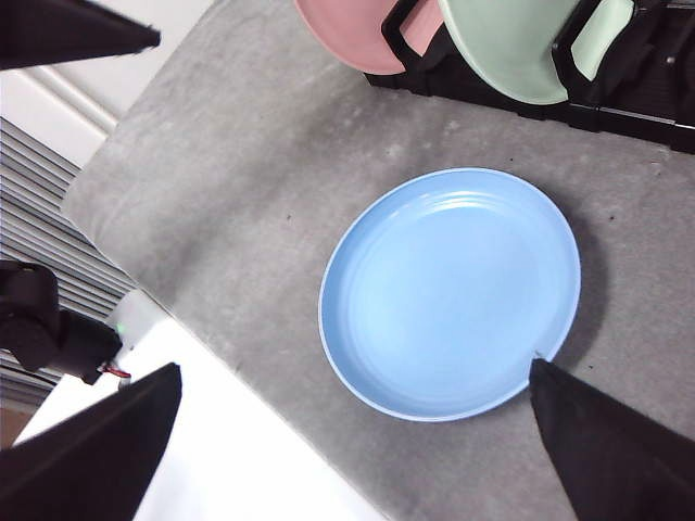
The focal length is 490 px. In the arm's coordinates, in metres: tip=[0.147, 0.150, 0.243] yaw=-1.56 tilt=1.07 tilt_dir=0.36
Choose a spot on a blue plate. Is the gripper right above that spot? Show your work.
Blue plate: pixel (450, 287)
Spot straight below the gripper: (557, 502)
Error right in the picture ≈ -0.042 m
Error up in the picture ≈ 0.147 m
Picture right, in the arm's axes = (cos(yaw), sin(yaw)) = (cos(-1.56), sin(-1.56)) = (0.011, -1.000)
Picture up, in the arm's axes = (-sin(yaw), cos(yaw)) = (1.000, 0.011)
Move = error right × picture right + error up × picture up = -0.042 × (0.011, -1.000) + 0.147 × (1.000, 0.011) = (0.147, 0.044) m
Target = tip + move = (0.147, 0.150) + (0.147, 0.044) = (0.294, 0.194) m
Distance to move = √(0.147² + 0.044²) = 0.153 m
Lined up (within 0.02 m)? 0.153 ≥ 0.02, so no
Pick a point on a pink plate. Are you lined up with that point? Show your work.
Pink plate: pixel (345, 26)
Spot straight below the gripper: (557, 502)
Error right in the picture ≈ -0.086 m
Error up in the picture ≈ 0.402 m
Picture right, in the arm's axes = (cos(yaw), sin(yaw)) = (cos(-1.56), sin(-1.56)) = (0.011, -1.000)
Picture up, in the arm's axes = (-sin(yaw), cos(yaw)) = (1.000, 0.011)
Move = error right × picture right + error up × picture up = -0.086 × (0.011, -1.000) + 0.402 × (1.000, 0.011) = (0.401, 0.090) m
Target = tip + move = (0.147, 0.150) + (0.401, 0.090) = (0.548, 0.240) m
Distance to move = √(0.401² + 0.090²) = 0.411 m
Lined up (within 0.02 m)? 0.411 ≥ 0.02, so no
